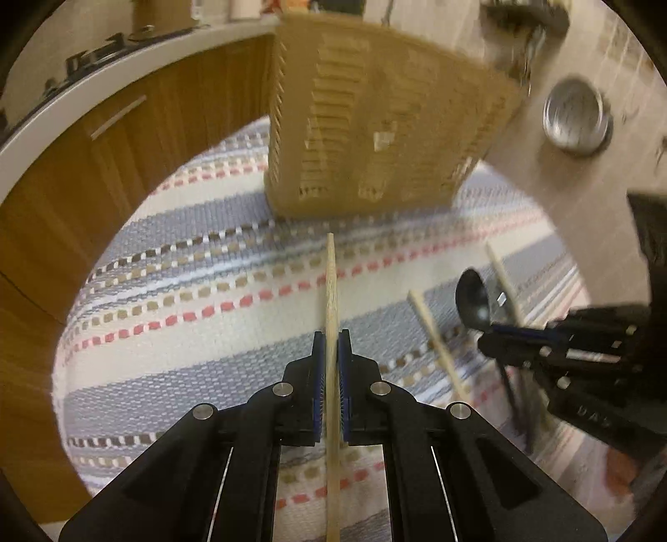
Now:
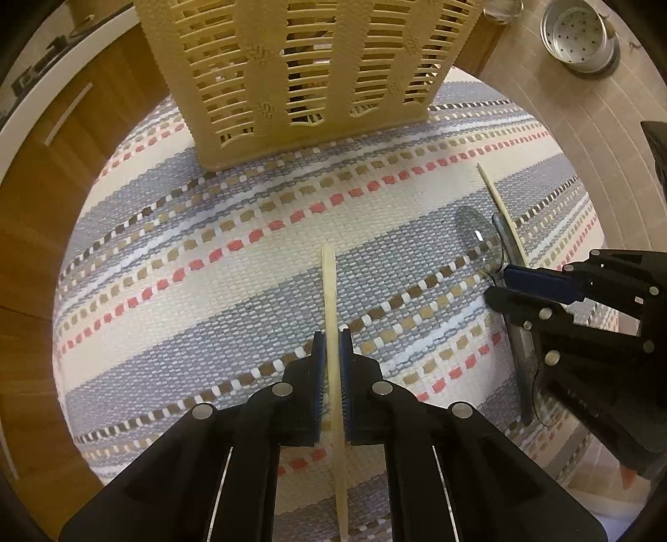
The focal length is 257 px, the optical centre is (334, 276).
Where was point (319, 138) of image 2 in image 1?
[373, 209]
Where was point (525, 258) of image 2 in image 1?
[523, 319]
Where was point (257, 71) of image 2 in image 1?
[351, 144]
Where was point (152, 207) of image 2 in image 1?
[220, 234]
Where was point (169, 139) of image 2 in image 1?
[238, 177]
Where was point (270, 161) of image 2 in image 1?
[334, 221]
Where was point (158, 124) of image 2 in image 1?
[226, 160]
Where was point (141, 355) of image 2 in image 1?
[192, 368]
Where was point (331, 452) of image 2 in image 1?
[371, 471]
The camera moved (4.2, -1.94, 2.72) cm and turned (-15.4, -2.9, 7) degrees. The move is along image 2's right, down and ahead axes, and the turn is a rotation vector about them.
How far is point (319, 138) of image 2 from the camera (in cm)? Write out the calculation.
Same point in image 1: (373, 209)
Lens distortion: too large to triangulate
Estimated depth ≈ 15.6 cm
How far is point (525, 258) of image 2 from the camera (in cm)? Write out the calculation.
Same point in image 1: (523, 319)
Lens distortion: too large to triangulate
Estimated depth ≈ 15.5 cm
